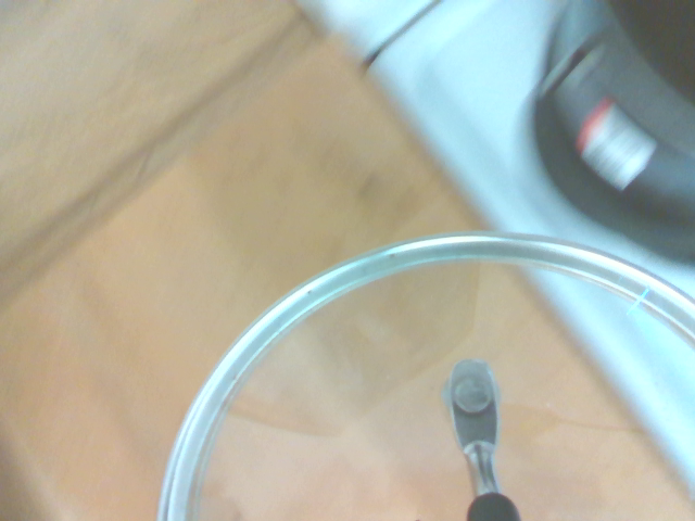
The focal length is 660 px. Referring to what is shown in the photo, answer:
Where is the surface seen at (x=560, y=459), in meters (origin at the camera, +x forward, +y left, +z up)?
(0.313, -0.100, -0.097)

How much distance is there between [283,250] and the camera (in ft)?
1.161

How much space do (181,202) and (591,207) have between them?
21.5 cm

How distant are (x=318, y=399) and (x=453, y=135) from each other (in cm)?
15.5

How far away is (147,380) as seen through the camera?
0.355 metres

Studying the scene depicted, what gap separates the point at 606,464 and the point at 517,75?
0.652ft

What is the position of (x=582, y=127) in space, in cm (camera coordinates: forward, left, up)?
(29.2, -10.3, 5.6)

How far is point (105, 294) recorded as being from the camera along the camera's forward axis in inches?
14.43

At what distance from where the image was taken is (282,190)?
1.181 ft

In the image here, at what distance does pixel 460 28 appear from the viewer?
35.8cm

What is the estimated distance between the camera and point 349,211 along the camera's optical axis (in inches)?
13.86

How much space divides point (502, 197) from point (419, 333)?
0.083m

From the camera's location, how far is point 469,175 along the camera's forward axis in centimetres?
34.5

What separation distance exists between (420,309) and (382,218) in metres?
0.053

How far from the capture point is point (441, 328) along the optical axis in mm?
329

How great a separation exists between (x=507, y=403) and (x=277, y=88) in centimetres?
20.9

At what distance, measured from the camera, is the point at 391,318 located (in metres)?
0.332

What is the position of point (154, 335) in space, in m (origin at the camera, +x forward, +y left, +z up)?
(0.358, 0.105, -0.044)
